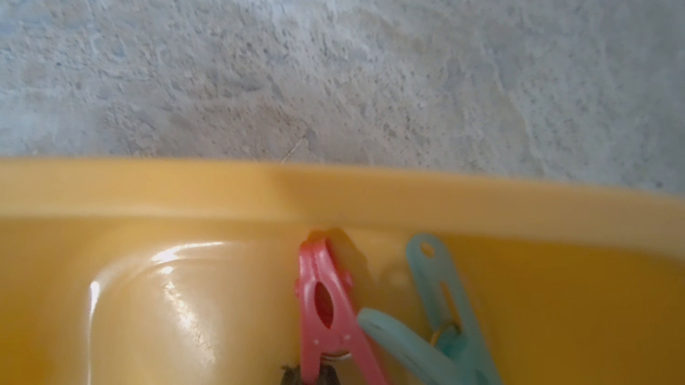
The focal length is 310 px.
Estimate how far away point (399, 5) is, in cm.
9.3
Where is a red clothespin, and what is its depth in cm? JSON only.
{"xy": [327, 314], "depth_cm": 8.9}
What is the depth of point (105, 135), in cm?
9.5
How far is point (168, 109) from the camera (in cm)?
9.5
